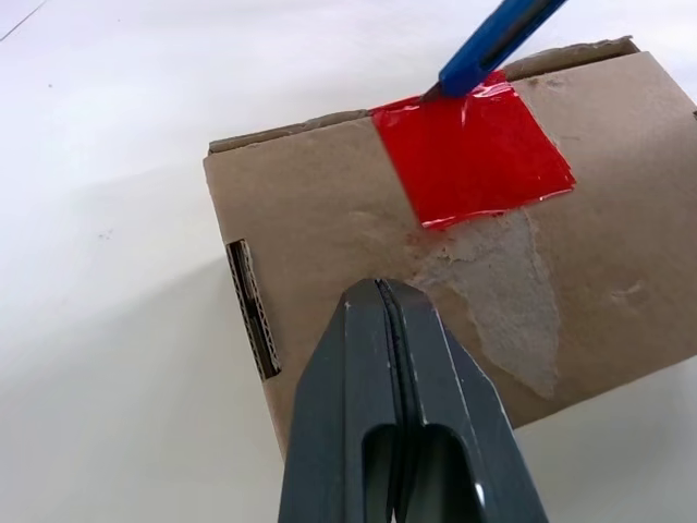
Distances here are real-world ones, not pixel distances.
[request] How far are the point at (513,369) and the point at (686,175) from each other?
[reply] Measured point to point, the point at (513,369) and the point at (686,175) are 7.7 cm apart.
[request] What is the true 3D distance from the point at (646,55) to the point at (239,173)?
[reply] In the real scene, the point at (646,55) and the point at (239,173) are separated by 13.5 cm, point to point.
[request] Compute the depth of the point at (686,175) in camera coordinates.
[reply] From the look of it, the point at (686,175) is 11.9 cm from the camera.
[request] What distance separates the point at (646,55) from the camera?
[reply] Measured from the camera, the point at (646,55) is 13.7 cm away.
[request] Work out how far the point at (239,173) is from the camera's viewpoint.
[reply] The depth of the point at (239,173) is 11.4 cm.
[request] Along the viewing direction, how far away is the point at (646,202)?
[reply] The camera is separated from the point at (646,202) by 11.8 cm.
